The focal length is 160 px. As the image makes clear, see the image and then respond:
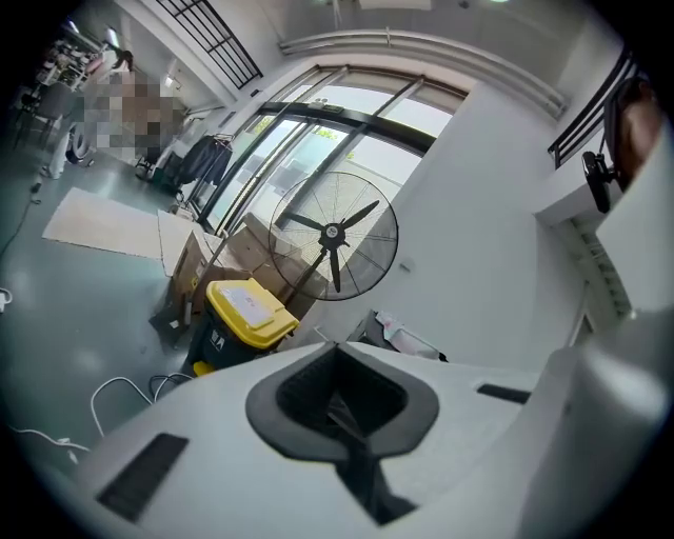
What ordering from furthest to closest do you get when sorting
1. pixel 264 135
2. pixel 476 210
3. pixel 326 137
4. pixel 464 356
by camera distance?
1. pixel 264 135
2. pixel 326 137
3. pixel 476 210
4. pixel 464 356

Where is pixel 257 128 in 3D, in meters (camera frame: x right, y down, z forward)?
(-1.550, -2.756, 2.352)

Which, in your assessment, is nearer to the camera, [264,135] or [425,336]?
[425,336]

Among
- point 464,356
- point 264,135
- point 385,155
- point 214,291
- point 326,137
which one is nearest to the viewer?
point 214,291

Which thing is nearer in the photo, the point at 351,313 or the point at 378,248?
the point at 378,248

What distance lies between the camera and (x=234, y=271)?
0.989 metres

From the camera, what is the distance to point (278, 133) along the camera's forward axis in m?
2.162

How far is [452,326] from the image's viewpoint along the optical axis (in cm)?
97.4

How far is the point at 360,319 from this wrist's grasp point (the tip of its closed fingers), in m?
1.111

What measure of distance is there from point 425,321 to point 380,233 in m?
0.718

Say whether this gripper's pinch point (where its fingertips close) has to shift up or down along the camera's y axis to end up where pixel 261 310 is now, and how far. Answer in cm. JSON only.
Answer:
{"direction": "down", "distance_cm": 14.5}

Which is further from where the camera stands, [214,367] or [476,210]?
[476,210]

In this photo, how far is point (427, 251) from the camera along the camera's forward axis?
1.092m

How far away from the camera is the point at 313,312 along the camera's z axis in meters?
1.240

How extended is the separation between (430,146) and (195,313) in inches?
107.94

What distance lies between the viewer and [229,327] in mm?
524

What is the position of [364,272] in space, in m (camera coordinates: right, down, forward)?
(0.177, 0.025, 0.958)

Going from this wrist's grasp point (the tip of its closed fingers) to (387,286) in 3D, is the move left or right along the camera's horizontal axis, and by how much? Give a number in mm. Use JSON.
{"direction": "right", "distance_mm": 371}

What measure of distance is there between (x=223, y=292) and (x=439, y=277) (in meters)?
1.323

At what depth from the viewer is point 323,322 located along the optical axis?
121.1 cm

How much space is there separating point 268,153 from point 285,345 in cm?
276.5

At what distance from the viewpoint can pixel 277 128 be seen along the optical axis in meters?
2.198

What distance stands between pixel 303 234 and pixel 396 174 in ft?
4.385

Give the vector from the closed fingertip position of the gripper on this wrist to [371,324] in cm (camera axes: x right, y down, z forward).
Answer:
(11.9, 15.1, 43.6)

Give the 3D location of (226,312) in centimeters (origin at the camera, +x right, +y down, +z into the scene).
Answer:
(-43.4, 17.7, 55.0)

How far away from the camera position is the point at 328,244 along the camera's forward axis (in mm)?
937

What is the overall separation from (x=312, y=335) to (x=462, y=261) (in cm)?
124.3
